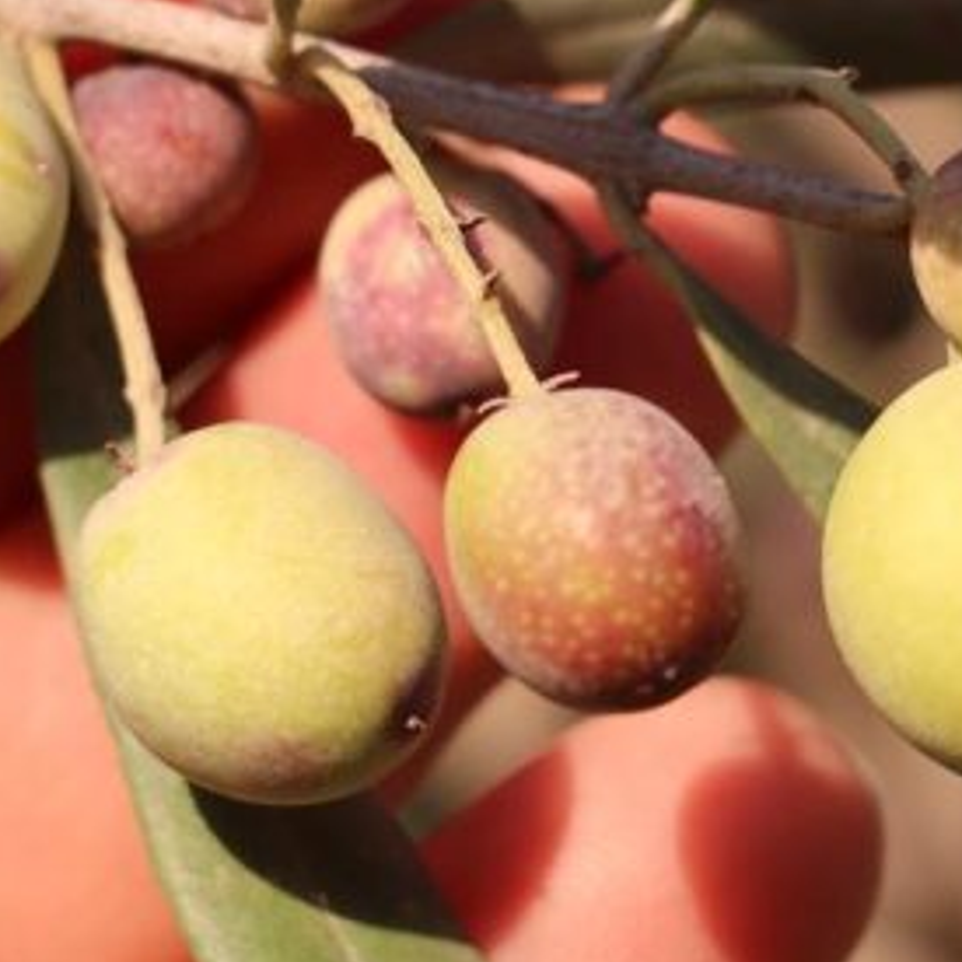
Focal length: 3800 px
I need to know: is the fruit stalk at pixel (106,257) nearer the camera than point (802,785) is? Yes.
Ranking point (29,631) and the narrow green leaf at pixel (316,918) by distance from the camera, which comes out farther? My answer is point (29,631).
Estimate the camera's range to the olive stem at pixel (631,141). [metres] That's 0.172m.
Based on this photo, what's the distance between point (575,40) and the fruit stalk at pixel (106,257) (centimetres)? ~3.3cm
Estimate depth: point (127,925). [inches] I'd estimate 8.8in.
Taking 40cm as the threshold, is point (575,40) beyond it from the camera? No.
